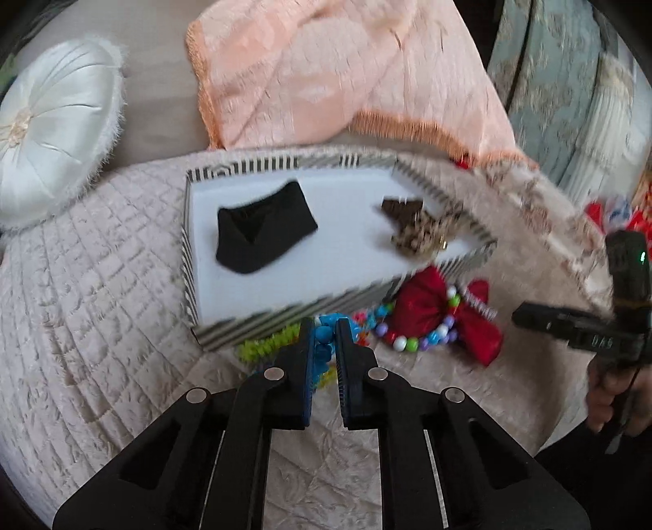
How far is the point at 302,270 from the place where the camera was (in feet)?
0.727

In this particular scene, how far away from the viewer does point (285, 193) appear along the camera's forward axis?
22.7 centimetres

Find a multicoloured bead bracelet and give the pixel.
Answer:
[424,338]

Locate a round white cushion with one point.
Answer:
(53, 126)

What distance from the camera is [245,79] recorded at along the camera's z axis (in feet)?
1.106

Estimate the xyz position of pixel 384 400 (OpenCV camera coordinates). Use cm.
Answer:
(1.9, 4.0, 6.7)

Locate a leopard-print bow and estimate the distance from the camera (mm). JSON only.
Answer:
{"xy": [424, 232], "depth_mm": 244}

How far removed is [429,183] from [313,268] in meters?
0.239

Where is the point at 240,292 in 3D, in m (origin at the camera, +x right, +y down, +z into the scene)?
(-0.067, 0.020, 0.196)

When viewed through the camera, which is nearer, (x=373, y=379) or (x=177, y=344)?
(x=373, y=379)

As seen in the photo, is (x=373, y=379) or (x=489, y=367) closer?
(x=373, y=379)

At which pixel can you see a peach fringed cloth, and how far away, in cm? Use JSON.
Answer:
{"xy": [346, 82], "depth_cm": 38.0}

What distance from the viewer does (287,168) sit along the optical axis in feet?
1.055

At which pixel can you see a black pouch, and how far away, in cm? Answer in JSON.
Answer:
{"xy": [261, 228], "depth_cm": 18.9}

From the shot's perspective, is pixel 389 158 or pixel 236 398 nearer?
pixel 236 398

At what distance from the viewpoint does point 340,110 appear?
0.413 m

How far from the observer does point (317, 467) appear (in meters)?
0.114

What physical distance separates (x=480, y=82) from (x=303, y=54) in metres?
0.543

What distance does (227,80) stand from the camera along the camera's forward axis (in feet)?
1.054

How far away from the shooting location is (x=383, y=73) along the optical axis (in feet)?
1.261

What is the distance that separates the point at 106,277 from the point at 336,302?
0.228 meters

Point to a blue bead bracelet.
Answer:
(325,334)

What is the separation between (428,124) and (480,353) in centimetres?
52.1
